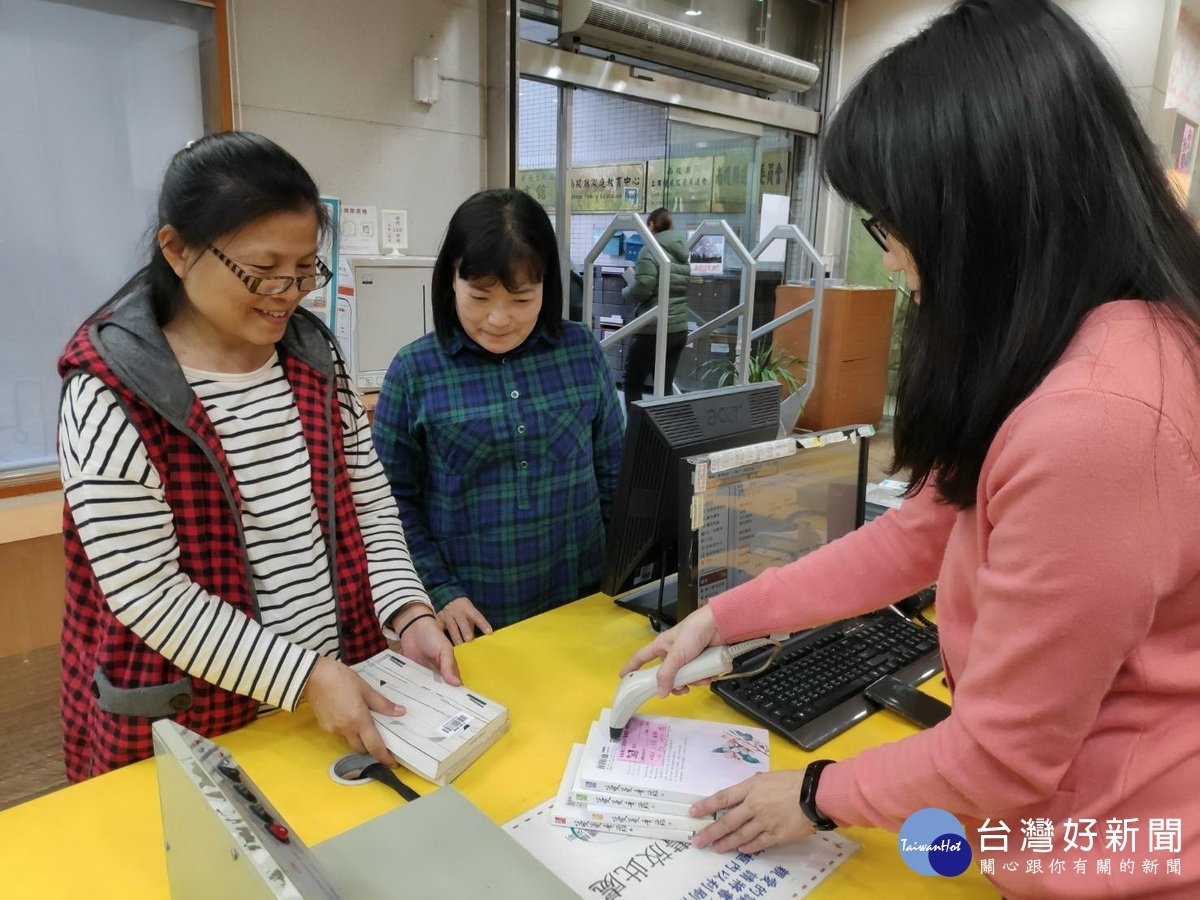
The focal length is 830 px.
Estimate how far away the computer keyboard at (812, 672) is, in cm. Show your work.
Endpoints: (760, 725), (931, 624)
True span: about 29.1 cm
Apparent span = sqrt((931 - 760)^2 + (725 - 624)^2) = 199 px
Distance = focal length * true span / apparent span = 830 * 29.1 / 199 = 121.4 cm
